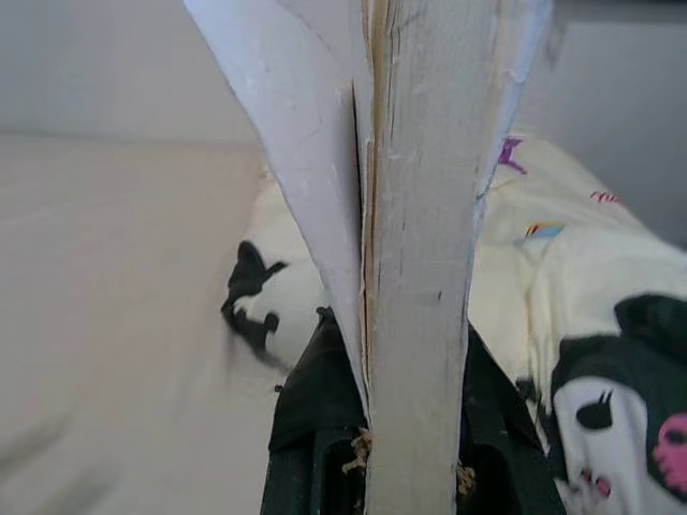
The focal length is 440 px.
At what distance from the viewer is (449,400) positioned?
0.061 meters

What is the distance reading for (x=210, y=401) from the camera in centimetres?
36.7

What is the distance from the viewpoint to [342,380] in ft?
0.227

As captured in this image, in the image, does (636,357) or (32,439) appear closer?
(636,357)

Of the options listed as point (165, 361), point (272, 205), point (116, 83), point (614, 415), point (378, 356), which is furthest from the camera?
point (116, 83)

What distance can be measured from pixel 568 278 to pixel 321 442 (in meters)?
0.329

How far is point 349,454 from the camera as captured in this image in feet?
0.204

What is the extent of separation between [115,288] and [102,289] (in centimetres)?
1.3

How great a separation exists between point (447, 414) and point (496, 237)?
0.539 m

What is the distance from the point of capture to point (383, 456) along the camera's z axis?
6.2 cm

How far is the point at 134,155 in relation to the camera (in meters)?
0.846

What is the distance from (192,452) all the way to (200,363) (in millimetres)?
93

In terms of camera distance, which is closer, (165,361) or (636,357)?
(636,357)

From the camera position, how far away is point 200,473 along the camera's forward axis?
31.2cm

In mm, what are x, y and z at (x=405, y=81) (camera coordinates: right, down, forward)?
(8, -23, 58)

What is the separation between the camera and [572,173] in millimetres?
783

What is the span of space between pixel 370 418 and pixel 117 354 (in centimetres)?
41.5

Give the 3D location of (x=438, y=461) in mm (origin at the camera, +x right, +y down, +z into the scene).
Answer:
(13, 30, 62)

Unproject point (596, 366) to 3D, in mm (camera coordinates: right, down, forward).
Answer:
(160, 72, 277)

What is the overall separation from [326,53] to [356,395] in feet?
0.196

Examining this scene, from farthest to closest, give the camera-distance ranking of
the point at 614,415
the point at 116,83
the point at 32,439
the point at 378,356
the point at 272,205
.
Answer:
the point at 116,83 → the point at 272,205 → the point at 32,439 → the point at 614,415 → the point at 378,356

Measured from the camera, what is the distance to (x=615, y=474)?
253 millimetres
